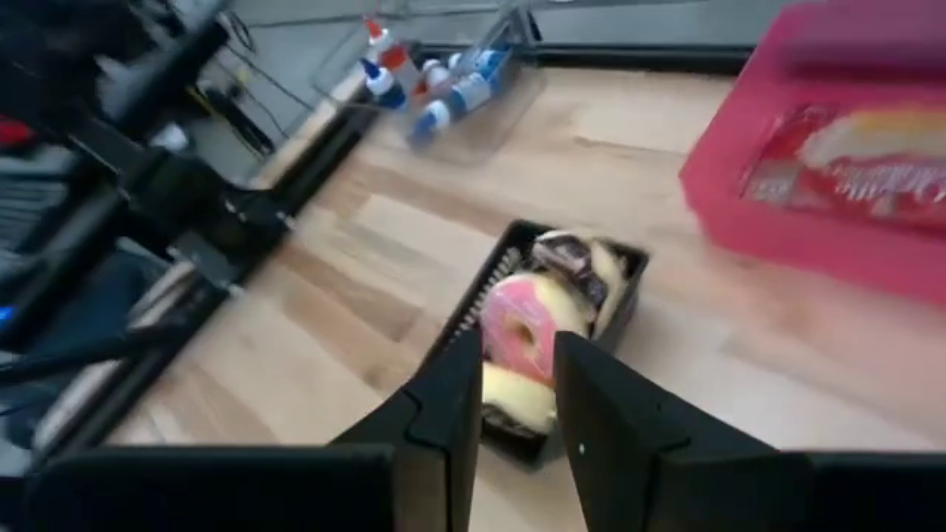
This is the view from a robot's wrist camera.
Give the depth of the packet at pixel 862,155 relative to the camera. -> roughly 0.336m
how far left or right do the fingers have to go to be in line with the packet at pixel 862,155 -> right 0.264m
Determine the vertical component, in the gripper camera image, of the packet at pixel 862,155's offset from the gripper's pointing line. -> up 0.012m
